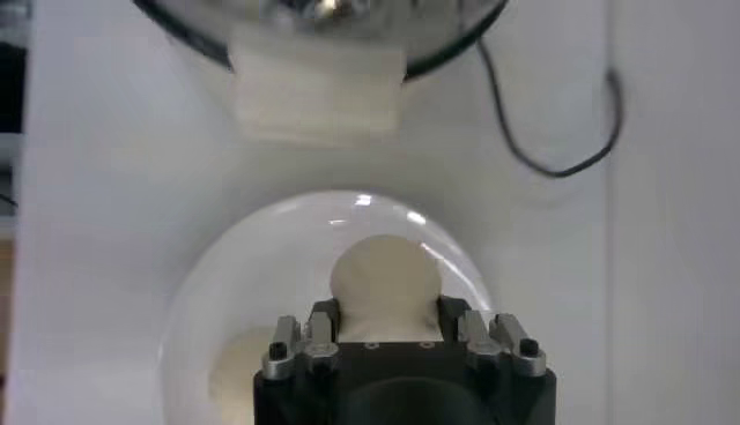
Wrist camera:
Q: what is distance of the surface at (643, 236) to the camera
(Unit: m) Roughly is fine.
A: 0.44 meters
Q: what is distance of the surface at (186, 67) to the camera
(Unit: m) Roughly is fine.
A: 0.36 meters
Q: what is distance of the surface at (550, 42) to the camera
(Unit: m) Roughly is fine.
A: 0.43 meters
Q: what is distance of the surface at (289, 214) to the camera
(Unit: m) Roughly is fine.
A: 0.35 meters
